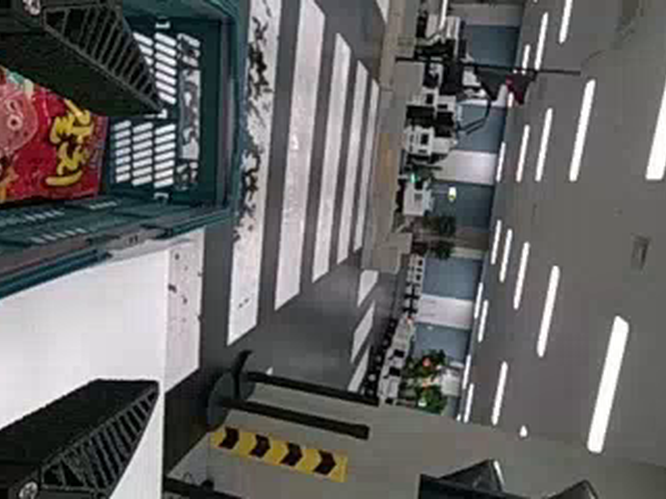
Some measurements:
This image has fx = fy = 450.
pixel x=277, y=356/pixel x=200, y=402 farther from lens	pixel x=277, y=356
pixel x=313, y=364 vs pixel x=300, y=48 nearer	pixel x=300, y=48
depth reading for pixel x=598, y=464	2.66 meters
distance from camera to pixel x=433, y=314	14.42 meters
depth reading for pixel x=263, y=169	2.78 meters
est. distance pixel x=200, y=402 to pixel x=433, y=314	12.68 meters
